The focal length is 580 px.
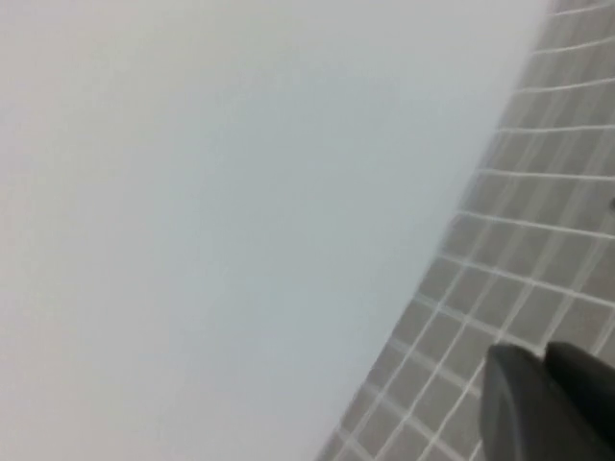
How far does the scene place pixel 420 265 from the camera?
592mm

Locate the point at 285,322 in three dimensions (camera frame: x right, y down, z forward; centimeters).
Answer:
(-1.6, 7.7, 52.8)

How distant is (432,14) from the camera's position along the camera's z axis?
0.544 metres

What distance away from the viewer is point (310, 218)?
0.524m

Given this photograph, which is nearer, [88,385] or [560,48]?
[88,385]

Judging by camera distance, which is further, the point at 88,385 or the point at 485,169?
the point at 485,169

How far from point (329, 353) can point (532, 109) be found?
33.0 centimetres

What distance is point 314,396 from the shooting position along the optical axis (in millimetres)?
555

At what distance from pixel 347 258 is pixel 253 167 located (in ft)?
0.428

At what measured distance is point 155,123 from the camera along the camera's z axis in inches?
17.26

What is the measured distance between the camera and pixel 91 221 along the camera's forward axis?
42.3cm

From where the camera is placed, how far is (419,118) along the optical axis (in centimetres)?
55.8

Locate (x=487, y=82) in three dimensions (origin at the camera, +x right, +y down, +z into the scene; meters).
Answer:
(0.185, -0.158, 0.589)

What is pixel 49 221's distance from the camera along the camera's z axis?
0.408 metres

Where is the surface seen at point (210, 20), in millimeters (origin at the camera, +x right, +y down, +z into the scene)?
(-72, -168, 450)

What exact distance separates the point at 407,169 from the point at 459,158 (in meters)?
0.065

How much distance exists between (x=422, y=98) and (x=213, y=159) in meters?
0.216

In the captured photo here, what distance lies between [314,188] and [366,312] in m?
0.138

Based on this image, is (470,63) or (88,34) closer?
(88,34)

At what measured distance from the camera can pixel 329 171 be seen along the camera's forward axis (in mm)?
524

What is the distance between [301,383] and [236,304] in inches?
4.22
